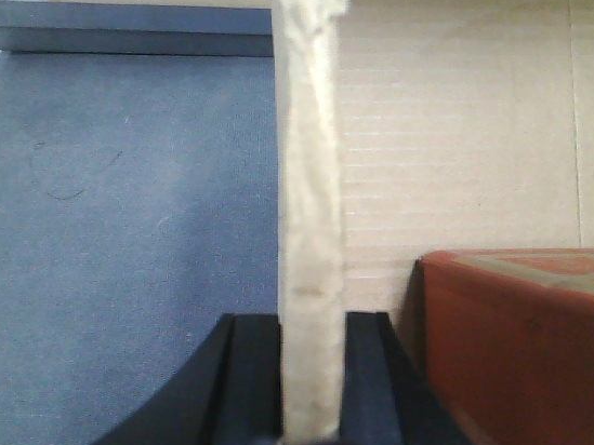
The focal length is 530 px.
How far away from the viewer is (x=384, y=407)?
80 mm

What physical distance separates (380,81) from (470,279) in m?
0.122

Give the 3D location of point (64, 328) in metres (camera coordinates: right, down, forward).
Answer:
(-0.217, 0.099, 0.505)

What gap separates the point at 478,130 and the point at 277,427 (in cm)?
21.8

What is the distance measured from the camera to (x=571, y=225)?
10.65 inches

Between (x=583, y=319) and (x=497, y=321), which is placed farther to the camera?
(x=497, y=321)

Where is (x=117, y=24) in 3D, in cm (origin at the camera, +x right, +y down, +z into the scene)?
(-23.3, -25.8, 68.2)

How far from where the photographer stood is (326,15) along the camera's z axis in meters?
0.082

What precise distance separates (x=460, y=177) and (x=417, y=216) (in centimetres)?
3.0

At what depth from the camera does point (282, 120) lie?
0.302 feet

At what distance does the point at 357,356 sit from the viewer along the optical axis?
0.091 meters

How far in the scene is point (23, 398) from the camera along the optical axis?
1.514 feet

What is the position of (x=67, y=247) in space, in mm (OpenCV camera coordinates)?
(-240, 26, 561)

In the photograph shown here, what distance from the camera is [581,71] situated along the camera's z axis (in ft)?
0.900

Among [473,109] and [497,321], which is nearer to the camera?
[497,321]

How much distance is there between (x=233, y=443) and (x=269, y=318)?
0.029 m

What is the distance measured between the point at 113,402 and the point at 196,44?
475 millimetres

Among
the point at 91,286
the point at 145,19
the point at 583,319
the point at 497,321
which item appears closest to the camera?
the point at 583,319

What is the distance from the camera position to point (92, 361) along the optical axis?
490mm

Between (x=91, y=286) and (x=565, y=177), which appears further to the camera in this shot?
(x=91, y=286)

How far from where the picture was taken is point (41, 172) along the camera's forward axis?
0.622 m

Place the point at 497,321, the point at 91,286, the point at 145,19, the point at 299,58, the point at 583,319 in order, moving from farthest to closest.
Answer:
the point at 145,19
the point at 91,286
the point at 497,321
the point at 583,319
the point at 299,58

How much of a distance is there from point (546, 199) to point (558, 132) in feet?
0.116
